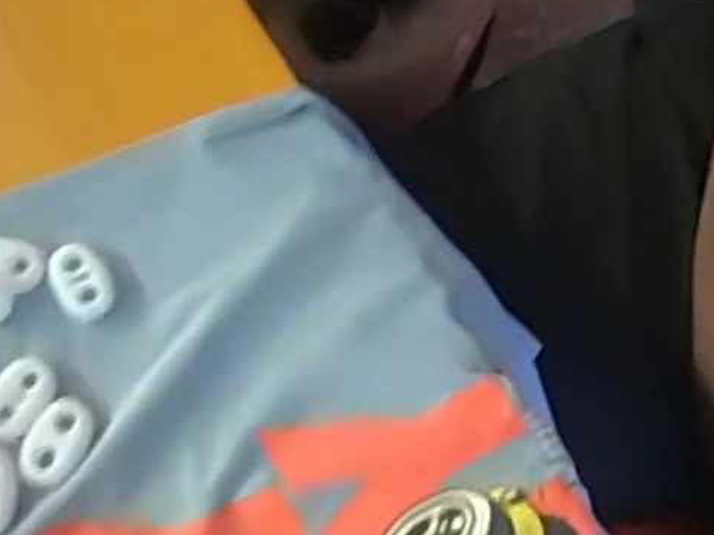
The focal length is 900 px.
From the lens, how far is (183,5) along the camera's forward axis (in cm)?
61.5

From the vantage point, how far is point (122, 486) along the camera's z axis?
226 millimetres

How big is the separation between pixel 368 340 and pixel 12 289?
98 mm

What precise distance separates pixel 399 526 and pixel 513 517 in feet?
0.095

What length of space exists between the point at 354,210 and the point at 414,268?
2.5 centimetres

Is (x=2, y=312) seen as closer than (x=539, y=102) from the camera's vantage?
Yes

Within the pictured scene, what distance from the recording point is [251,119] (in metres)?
0.266

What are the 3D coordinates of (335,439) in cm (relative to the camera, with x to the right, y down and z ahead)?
(-0.6, 4.6, 23.9)

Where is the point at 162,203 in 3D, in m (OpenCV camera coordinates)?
(-0.056, -0.019, 0.258)

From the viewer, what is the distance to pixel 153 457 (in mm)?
230

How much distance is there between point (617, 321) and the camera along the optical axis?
333mm

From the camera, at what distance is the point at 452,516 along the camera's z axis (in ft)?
0.769

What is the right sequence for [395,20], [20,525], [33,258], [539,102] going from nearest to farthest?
1. [20,525]
2. [33,258]
3. [539,102]
4. [395,20]

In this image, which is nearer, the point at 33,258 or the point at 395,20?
the point at 33,258

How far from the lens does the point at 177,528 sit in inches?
8.89

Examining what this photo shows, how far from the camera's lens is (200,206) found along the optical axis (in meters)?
0.259

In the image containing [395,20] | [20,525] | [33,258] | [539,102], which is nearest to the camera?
[20,525]

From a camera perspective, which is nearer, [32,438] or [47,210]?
[32,438]

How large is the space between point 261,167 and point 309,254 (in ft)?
0.100

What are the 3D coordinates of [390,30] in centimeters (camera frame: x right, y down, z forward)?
(2.1, -14.9, 56.9)

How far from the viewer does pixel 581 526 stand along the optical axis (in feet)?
0.775

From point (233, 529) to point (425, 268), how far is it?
0.293 feet

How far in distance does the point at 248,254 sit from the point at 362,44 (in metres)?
0.341
